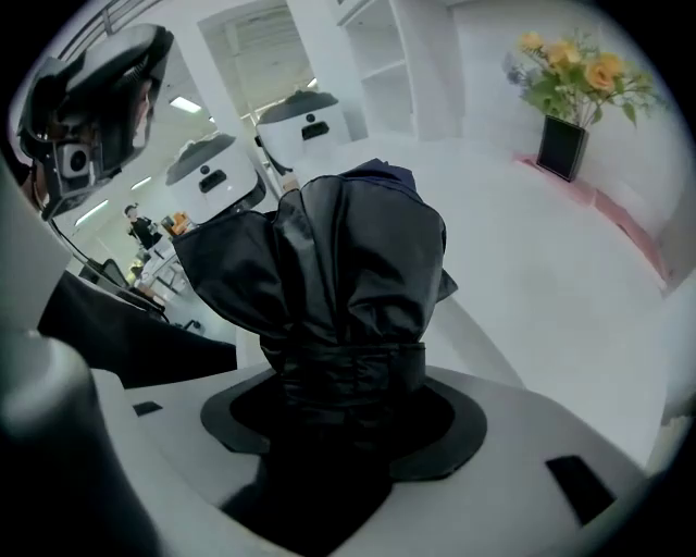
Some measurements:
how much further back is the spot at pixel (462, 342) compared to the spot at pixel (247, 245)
approx. 136 millimeters
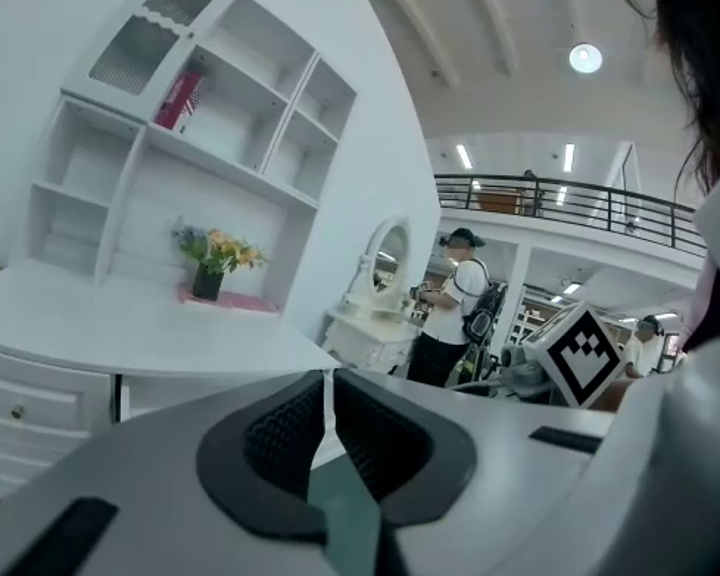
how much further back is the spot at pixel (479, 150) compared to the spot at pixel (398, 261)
approx. 2812 millimeters
